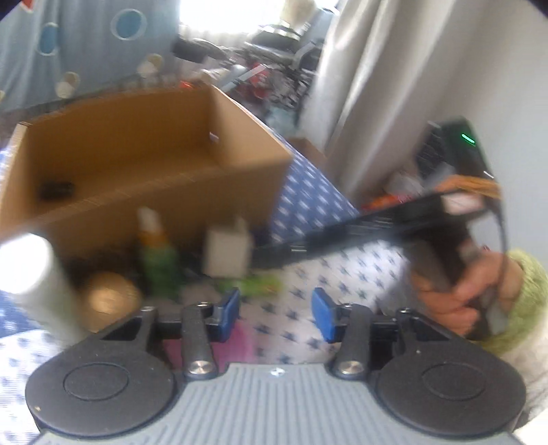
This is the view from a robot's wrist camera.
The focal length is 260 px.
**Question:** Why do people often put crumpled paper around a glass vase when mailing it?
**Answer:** to keep it from breaking

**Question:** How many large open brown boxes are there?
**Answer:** one

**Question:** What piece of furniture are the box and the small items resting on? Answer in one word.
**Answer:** table

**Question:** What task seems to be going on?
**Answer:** sorting or packing small items

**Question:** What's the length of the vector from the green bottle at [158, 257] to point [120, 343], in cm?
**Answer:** 14.9 centimeters

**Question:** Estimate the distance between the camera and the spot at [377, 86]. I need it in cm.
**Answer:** 88.8 centimeters

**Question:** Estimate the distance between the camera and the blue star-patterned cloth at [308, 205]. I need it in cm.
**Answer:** 38.0 centimeters

